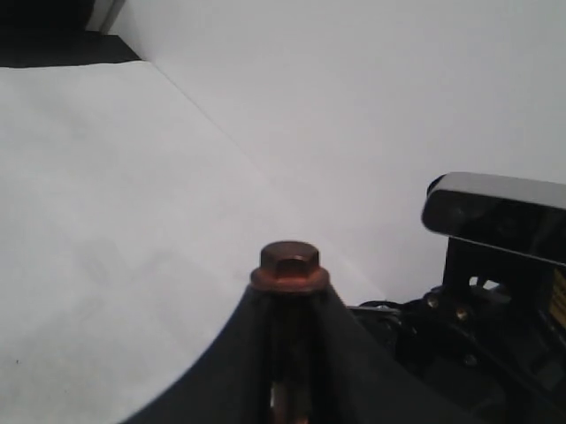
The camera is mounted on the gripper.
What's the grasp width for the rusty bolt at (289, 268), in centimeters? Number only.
1.6

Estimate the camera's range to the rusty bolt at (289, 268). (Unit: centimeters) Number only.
10.7

